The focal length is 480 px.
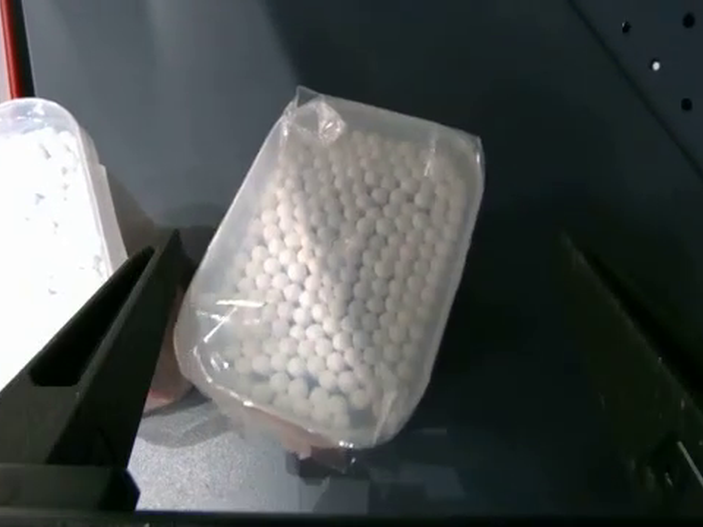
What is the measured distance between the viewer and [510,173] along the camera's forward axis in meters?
0.23

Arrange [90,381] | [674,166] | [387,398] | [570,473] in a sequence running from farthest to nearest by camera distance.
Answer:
[674,166] → [570,473] → [387,398] → [90,381]

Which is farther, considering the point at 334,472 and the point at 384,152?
the point at 334,472

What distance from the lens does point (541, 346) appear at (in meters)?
0.19

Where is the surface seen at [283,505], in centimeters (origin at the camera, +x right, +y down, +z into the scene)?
(-2.4, 8.6, 17.1)

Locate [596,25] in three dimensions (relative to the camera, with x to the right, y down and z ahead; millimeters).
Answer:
(121, -118, 245)

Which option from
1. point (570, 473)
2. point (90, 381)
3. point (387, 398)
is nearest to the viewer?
point (90, 381)

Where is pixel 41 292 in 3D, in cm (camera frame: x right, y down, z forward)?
(-8.4, 0.8, 12.7)

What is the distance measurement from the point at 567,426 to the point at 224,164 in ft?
0.61

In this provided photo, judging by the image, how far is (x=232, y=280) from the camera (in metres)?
0.13

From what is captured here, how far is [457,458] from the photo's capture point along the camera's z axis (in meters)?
0.18

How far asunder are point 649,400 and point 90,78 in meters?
0.29

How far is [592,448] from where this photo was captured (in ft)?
0.59

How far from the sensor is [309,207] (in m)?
0.13

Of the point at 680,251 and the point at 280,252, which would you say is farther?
the point at 680,251

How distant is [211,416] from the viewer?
0.604ft

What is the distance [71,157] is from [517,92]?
207 millimetres

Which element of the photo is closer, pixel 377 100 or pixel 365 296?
pixel 365 296

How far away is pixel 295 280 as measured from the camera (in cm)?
12.8

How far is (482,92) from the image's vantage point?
25.2cm

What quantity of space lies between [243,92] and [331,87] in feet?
0.15

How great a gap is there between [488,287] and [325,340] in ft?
0.35

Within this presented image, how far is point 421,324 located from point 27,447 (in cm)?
8.6
